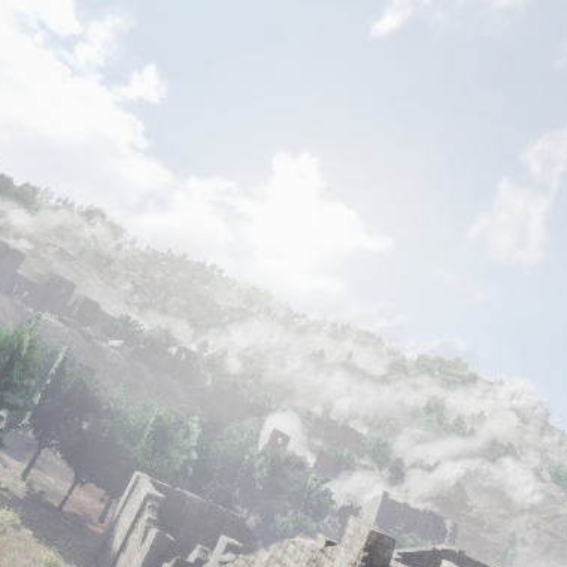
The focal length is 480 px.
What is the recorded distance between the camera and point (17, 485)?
47.8m

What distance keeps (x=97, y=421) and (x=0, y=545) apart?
1662 centimetres

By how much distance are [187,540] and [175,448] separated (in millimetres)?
11772

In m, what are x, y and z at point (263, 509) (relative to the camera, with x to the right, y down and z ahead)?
(-2.59, 30.86, 70.99)

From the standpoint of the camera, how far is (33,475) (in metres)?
55.8

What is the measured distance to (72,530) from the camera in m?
44.9

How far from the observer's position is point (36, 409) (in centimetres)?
4868

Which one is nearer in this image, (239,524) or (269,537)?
(239,524)

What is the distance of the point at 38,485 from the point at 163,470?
45.3 ft

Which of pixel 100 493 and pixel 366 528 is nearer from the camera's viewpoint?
pixel 366 528

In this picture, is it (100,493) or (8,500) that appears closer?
(8,500)

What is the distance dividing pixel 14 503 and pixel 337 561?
113ft

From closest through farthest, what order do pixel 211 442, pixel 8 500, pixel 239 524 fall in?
pixel 8 500 < pixel 239 524 < pixel 211 442

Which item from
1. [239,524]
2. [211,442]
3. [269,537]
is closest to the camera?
[239,524]

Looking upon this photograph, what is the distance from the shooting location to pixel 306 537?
2182cm

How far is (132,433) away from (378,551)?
41.2m

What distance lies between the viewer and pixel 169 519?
144 feet

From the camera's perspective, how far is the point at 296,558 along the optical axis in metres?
21.2

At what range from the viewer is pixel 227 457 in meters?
72.5

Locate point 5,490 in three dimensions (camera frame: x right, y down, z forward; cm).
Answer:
(-2331, 1701, 4356)

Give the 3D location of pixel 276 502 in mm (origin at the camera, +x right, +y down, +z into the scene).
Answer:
(-733, 30395, 72127)

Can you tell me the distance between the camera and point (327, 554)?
774 inches

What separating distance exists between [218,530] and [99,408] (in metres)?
17.7
